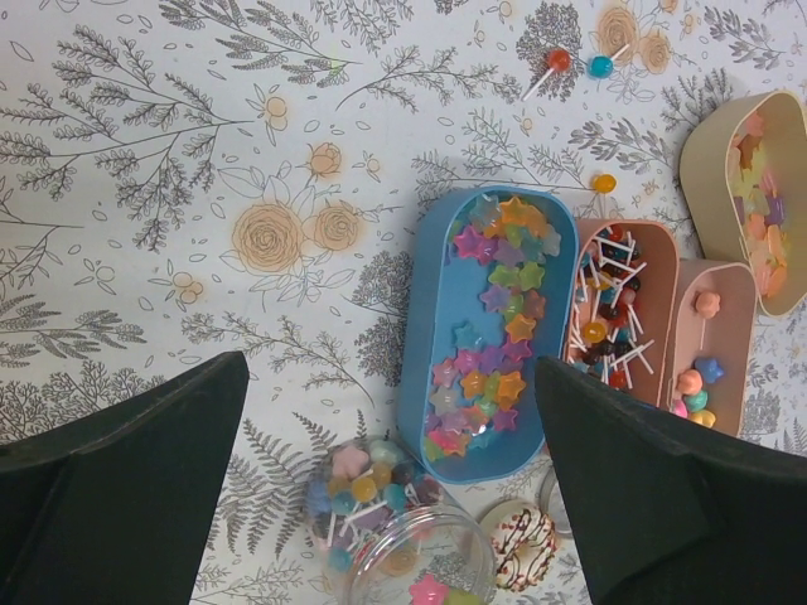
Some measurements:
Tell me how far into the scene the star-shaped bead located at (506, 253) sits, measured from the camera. Around 32.5 centimeters.
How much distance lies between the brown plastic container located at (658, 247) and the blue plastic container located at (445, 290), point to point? It comes to 16.9 centimeters.
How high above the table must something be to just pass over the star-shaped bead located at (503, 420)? Its top is 1.5 centimeters up.
